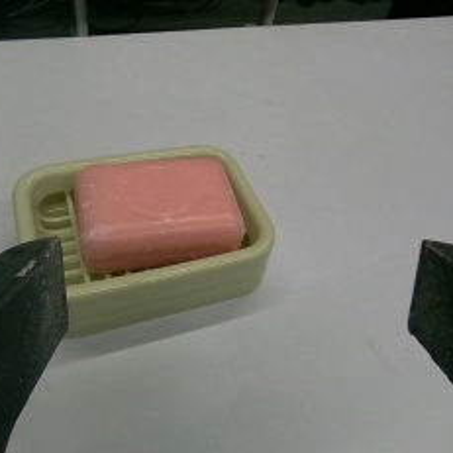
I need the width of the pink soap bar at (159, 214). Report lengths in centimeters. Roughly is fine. 7 centimeters
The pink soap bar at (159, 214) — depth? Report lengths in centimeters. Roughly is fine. 20 centimeters
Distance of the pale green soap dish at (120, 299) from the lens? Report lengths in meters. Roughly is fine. 0.19 meters
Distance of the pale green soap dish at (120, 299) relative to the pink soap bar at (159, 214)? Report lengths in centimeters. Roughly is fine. 4 centimeters
